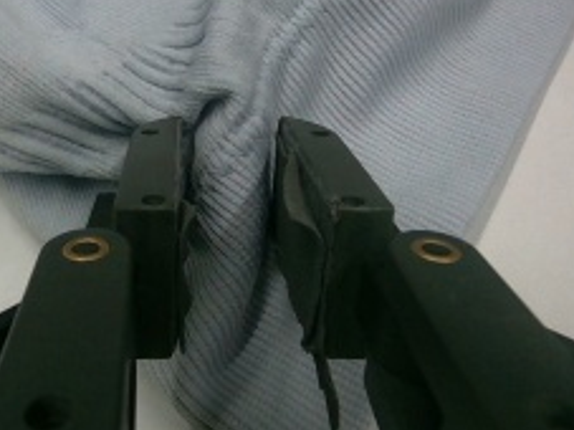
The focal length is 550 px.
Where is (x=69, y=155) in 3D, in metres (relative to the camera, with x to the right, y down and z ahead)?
(-0.041, -0.011, 0.098)

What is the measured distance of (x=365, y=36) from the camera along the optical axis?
4.78 inches

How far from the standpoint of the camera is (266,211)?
0.328 ft

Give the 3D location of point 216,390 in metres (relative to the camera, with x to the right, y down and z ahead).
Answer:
(-0.012, 0.029, 0.090)

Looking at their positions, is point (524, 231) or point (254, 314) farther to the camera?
point (524, 231)

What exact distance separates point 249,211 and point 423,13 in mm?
66

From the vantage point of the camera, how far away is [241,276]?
9.4 centimetres

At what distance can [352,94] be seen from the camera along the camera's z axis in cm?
11.9

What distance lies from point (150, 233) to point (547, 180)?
9.1cm

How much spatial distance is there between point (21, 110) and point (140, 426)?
6.0cm

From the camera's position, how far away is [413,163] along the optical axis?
0.12 meters

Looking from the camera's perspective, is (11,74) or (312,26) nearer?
(11,74)

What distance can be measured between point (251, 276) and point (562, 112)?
0.281ft

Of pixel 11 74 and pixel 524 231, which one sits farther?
pixel 524 231

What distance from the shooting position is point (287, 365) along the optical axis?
0.09 meters

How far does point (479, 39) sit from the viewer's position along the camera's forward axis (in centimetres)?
13.4

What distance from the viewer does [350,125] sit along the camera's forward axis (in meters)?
0.12

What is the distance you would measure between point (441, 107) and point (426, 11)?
0.078 feet

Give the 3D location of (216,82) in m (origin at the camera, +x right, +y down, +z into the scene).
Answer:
(-0.014, -0.025, 0.103)

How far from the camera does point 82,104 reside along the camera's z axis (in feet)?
0.32
